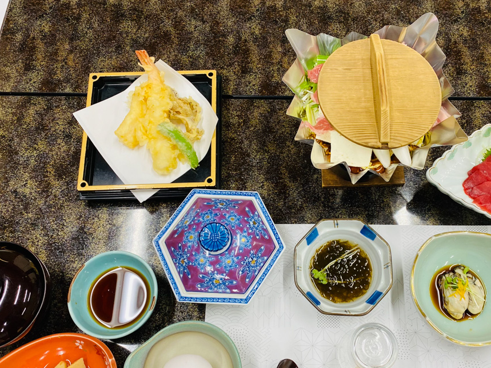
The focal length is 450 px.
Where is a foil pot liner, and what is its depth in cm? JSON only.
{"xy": [323, 128], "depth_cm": 48.1}
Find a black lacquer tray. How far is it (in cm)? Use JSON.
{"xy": [105, 175], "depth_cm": 60.5}
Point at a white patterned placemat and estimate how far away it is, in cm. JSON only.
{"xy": [323, 334], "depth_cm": 55.3}
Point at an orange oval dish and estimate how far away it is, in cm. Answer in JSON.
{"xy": [45, 359], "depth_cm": 53.0}
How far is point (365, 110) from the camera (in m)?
0.445
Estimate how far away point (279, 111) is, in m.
0.654
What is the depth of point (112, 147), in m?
0.594
